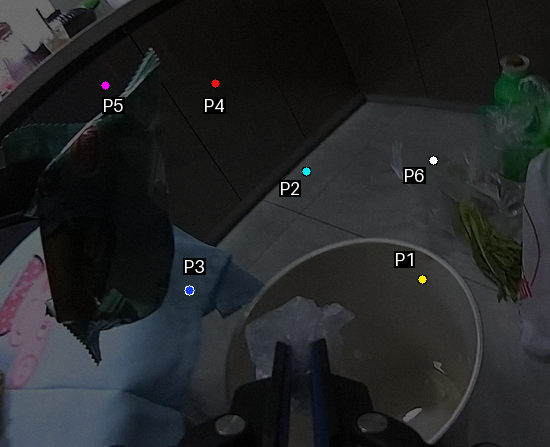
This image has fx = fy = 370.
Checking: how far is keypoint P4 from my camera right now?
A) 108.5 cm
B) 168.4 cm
A) 108.5 cm
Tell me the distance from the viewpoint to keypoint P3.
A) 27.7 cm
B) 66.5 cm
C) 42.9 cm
A) 27.7 cm
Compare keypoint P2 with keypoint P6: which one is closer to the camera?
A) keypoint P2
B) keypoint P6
B) keypoint P6
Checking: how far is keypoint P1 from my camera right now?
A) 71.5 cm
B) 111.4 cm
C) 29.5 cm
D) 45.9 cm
C) 29.5 cm
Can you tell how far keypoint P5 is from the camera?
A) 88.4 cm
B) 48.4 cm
A) 88.4 cm
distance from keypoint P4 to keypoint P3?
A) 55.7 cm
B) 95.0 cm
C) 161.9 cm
B) 95.0 cm
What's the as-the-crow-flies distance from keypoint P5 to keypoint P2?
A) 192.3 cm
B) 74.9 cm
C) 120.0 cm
B) 74.9 cm
